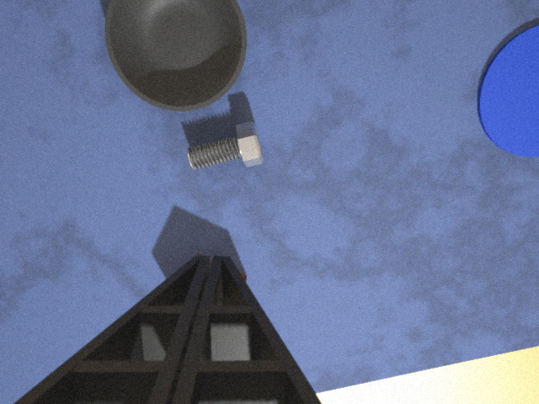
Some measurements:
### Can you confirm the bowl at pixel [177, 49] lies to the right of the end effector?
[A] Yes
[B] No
[B]

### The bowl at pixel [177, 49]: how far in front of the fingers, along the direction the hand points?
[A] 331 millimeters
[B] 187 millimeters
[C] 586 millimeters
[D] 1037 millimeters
[B]

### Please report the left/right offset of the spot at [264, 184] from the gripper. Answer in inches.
right 0.6 inches

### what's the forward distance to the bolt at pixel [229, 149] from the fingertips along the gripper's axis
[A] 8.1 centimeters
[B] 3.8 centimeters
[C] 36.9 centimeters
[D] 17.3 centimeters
[D]

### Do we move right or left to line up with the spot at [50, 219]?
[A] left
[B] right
[A]

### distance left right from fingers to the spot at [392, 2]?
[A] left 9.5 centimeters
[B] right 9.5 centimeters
[B]

